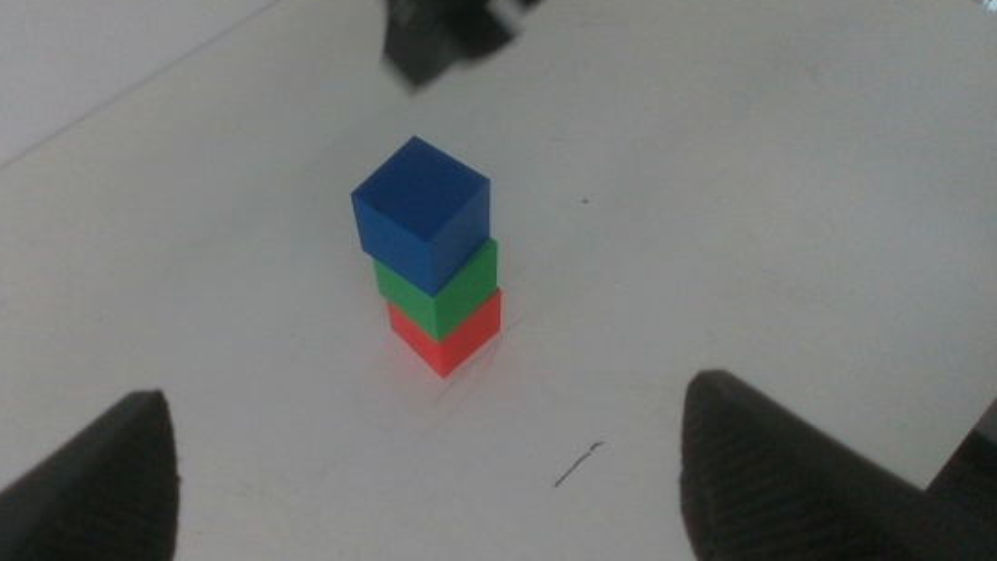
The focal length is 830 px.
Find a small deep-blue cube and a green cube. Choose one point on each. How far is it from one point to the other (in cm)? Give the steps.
Small deep-blue cube: pixel (422, 199), depth ≈ 42.0 cm
Green cube: pixel (438, 311), depth ≈ 45.6 cm
Offset in the image plane ≈ 6.1 cm
Depth offset = 45.6 − 42.0 = 3.6 cm
Straight-line distance = √(offset in the image plane² + depth offset²) = √(6.1² + 3.6²) = 7.1 cm
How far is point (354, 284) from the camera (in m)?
0.58
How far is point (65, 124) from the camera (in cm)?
67.6
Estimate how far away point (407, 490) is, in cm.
48.2
